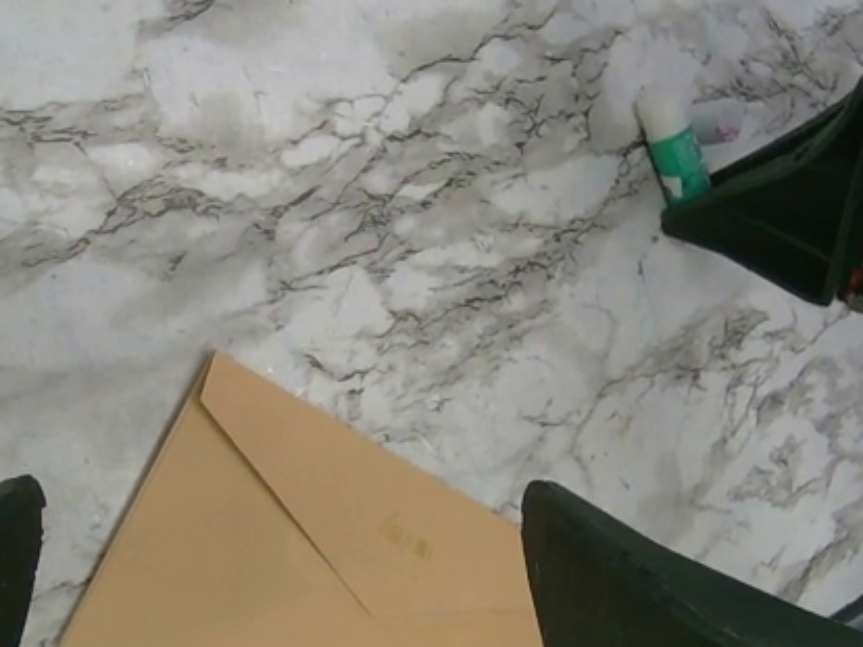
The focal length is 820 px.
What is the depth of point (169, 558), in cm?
28.0
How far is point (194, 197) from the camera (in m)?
0.268
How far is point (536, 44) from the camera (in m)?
0.334
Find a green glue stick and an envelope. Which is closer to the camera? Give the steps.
Green glue stick: at (666, 115), depth ~ 36.7 cm
Envelope: at (294, 579), depth ~ 30.6 cm
Depths: 30.6 < 36.7
Closer to the camera: envelope
